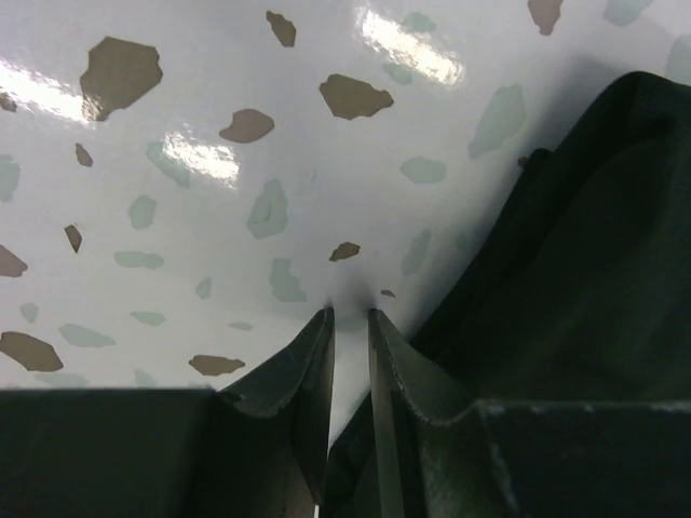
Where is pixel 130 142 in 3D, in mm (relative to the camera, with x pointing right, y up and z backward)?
(-59, 32, -111)

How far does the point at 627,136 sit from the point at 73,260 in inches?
6.54

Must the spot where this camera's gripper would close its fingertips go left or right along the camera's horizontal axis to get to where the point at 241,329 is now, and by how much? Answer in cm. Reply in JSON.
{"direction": "left", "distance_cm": 3.9}

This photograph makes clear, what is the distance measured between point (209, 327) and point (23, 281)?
58mm

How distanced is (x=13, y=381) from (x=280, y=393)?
13.3 cm

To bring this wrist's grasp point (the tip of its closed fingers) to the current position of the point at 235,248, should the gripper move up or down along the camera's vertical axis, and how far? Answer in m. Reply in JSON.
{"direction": "up", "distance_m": 0.023}

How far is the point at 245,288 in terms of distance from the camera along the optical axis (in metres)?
0.141

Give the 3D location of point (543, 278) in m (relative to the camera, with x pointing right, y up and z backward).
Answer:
(0.064, -0.004, -0.143)

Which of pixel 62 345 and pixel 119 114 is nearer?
pixel 119 114

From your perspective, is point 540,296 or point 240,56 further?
point 540,296

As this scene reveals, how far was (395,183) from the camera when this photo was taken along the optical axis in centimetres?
12.7

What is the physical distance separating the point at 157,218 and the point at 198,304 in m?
0.033

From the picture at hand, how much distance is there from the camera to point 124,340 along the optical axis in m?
0.147

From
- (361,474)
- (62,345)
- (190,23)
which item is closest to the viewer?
(190,23)

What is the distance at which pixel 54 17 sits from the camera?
3.71 inches

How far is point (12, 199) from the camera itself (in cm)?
11.5

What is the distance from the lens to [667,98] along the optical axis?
0.364 feet

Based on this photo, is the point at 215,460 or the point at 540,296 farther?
the point at 540,296

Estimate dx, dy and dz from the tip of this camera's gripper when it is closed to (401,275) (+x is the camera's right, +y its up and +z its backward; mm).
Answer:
(17, 14, 3)

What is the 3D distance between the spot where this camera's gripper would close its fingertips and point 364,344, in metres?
0.019

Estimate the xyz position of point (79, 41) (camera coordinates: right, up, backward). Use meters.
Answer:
(-0.064, 0.052, -0.097)

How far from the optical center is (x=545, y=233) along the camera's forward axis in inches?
5.32

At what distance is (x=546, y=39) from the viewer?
11.0cm

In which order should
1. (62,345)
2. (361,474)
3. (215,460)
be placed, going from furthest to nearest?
(361,474) > (62,345) > (215,460)

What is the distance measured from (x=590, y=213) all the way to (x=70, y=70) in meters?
0.148

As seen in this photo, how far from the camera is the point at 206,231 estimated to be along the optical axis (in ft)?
0.420

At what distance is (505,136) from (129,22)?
0.101 m
